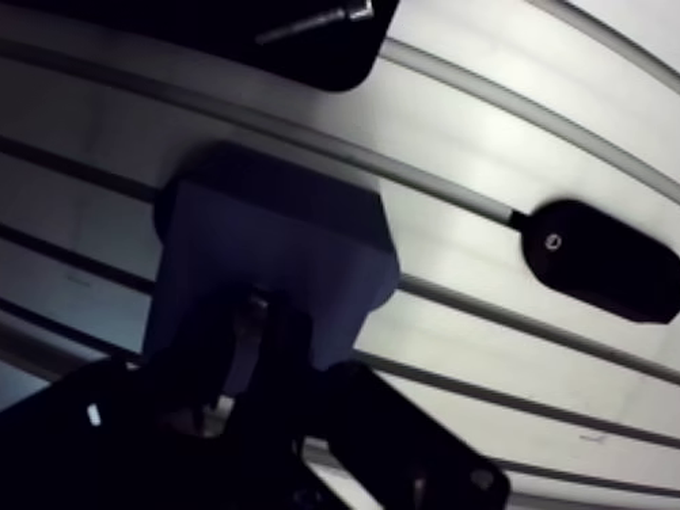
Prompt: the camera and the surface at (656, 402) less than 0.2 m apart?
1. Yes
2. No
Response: 2

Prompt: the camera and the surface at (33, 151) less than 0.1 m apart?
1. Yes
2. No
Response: 2

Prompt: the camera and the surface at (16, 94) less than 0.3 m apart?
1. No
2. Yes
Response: 2

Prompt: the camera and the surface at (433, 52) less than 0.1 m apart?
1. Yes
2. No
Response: 2

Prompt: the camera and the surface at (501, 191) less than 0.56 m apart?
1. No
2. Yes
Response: 2

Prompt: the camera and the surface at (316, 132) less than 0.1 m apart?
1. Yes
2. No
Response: 2

